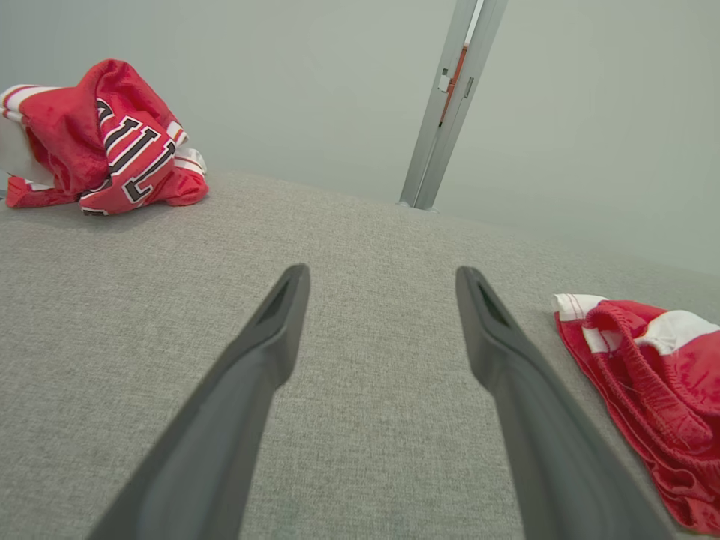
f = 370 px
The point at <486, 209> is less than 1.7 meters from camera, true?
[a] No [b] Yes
[b] Yes
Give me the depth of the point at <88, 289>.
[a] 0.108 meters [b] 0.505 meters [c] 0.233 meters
[c] 0.233 meters
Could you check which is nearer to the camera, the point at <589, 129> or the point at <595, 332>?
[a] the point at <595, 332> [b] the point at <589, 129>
[a] the point at <595, 332>
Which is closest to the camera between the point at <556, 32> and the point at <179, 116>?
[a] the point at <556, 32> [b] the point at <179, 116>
[a] the point at <556, 32>
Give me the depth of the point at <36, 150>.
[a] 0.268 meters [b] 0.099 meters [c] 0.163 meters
[a] 0.268 meters
